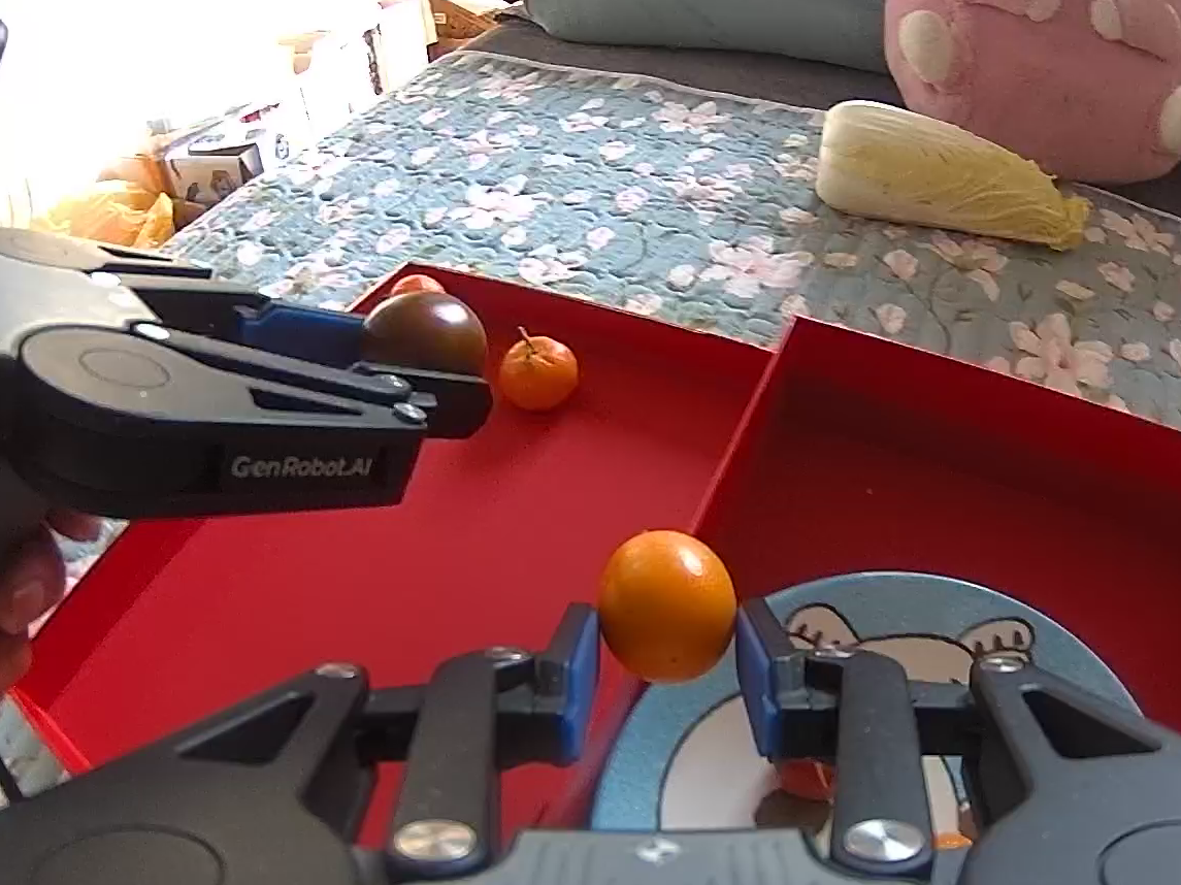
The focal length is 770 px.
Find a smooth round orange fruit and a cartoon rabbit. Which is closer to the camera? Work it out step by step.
Smooth round orange fruit: at (668, 607), depth ≈ 13.6 cm
Cartoon rabbit: at (1005, 638), depth ≈ 26.6 cm
Compare the depths: 13.6 < 26.6
Answer: smooth round orange fruit
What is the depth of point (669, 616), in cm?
13.6
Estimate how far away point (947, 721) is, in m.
0.089
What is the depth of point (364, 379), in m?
0.173
